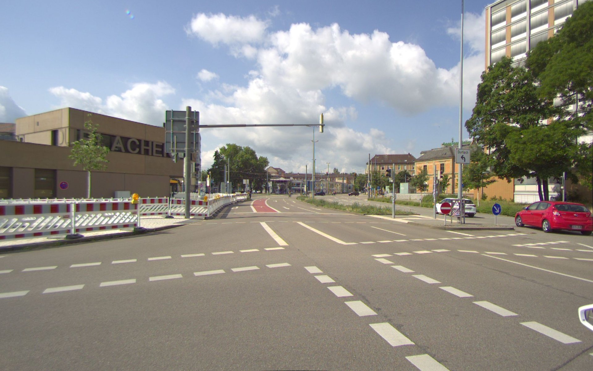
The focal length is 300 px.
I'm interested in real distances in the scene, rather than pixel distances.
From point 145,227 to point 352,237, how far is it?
781 centimetres

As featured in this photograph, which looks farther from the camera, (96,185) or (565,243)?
(96,185)

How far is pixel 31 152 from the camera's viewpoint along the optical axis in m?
21.4

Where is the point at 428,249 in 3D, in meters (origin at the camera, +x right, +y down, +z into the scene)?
(3.47, 1.58, 8.15)

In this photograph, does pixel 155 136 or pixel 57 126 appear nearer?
pixel 57 126

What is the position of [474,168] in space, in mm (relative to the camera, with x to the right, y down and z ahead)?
(18022, -1864, 31125)

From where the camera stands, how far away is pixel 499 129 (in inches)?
1247

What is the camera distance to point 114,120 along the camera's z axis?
2670cm

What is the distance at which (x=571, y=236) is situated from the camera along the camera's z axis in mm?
12193

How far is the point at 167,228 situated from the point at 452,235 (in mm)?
10874

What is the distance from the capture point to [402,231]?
1220 centimetres

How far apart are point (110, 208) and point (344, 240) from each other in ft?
26.5

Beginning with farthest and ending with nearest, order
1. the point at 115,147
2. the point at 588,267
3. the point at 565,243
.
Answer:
the point at 115,147, the point at 565,243, the point at 588,267

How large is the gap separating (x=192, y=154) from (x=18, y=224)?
2221 centimetres

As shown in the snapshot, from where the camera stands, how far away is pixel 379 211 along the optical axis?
23229 mm

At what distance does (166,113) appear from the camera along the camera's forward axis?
1763 cm

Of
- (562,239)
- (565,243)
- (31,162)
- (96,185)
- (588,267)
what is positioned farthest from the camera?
(96,185)

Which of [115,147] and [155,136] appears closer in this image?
[115,147]

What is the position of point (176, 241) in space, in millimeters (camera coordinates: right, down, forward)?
(-3579, 1499, 8880)

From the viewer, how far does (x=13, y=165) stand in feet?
67.7

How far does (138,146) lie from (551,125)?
38534 mm

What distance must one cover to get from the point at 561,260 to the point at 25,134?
36.3m

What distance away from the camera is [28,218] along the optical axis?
1262 centimetres
